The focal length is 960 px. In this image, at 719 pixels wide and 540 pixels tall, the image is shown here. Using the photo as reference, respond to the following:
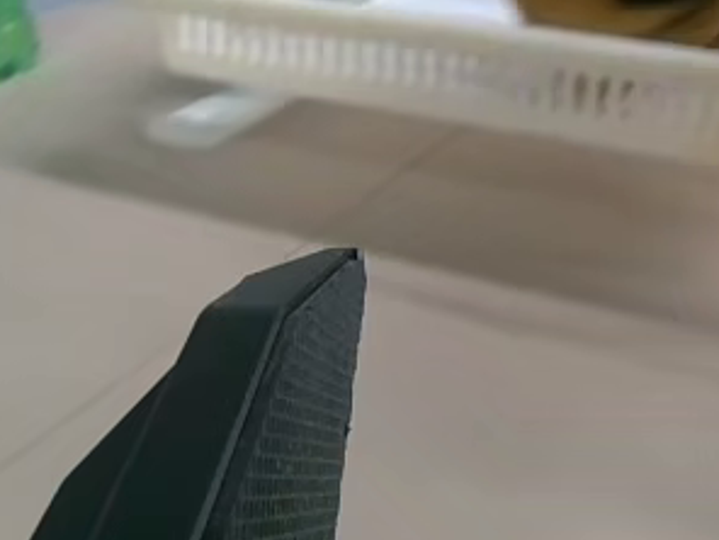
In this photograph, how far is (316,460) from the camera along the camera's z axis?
0.084 meters

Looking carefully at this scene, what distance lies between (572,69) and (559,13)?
55mm

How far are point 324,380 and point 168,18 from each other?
1.298ft

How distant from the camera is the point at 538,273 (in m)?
0.398

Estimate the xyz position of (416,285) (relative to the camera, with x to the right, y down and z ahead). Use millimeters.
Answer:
(25, 6, 398)

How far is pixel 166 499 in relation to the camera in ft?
0.214

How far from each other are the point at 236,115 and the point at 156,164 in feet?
0.190

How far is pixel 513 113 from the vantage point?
392 mm

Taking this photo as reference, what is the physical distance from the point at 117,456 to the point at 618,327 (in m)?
0.310

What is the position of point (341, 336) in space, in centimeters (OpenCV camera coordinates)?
(-0.1, 0.6, 9.5)

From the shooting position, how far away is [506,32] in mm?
363

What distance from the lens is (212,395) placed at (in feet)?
0.238

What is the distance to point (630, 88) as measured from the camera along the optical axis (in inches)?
13.65

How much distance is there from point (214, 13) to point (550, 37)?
6.39 inches

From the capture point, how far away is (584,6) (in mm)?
393

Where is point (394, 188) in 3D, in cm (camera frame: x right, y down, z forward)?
(1.9, -4.1, 47.7)

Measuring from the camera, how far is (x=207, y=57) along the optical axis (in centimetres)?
46.1
